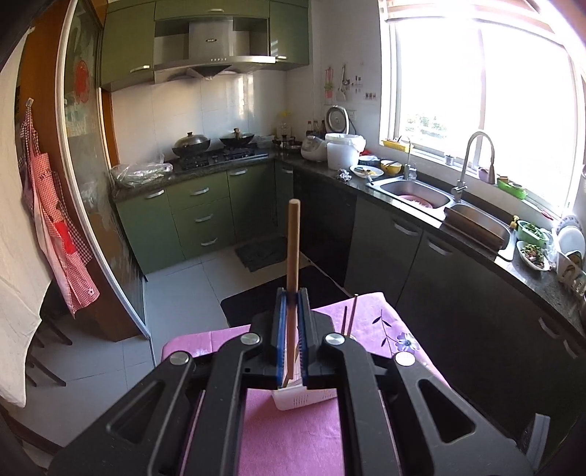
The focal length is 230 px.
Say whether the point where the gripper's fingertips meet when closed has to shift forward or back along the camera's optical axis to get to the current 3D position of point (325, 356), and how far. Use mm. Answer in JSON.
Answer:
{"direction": "back", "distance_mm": 53}

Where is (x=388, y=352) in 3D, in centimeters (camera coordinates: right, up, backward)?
(22.9, -26.0, -44.2)

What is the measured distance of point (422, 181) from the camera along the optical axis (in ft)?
4.04

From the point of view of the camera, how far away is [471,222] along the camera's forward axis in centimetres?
66.8

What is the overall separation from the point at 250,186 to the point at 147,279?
47.65 inches

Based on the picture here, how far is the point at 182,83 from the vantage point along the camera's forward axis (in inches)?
58.11

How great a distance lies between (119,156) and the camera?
146.9 centimetres

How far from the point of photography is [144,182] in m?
1.35

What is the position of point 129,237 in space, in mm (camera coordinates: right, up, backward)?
(-1220, 24, -1398)

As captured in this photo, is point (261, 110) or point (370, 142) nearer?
point (370, 142)

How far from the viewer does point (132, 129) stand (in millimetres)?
1432

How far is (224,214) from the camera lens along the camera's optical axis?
1.77 meters

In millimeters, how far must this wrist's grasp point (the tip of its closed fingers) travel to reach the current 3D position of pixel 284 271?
1653

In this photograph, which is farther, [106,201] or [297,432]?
[106,201]

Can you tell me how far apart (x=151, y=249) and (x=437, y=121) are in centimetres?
232.4

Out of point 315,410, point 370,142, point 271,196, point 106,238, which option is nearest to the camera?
point 315,410

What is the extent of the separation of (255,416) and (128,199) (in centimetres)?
156.4

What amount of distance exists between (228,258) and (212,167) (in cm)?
79.6

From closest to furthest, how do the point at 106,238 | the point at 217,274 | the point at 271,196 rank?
1. the point at 106,238
2. the point at 217,274
3. the point at 271,196

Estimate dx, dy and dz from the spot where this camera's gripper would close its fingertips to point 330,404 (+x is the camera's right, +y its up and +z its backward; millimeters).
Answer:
(80, -289, -222)

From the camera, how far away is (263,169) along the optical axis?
1749 mm

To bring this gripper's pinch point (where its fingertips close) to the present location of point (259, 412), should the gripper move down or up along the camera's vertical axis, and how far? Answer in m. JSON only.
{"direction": "down", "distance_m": 0.300}

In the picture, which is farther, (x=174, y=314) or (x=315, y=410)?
(x=174, y=314)

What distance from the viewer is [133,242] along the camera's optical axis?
1440 millimetres

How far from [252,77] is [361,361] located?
2.41m

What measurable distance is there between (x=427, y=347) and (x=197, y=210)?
1788 millimetres

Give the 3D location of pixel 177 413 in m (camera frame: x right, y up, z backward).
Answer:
(-0.034, -0.053, -0.047)
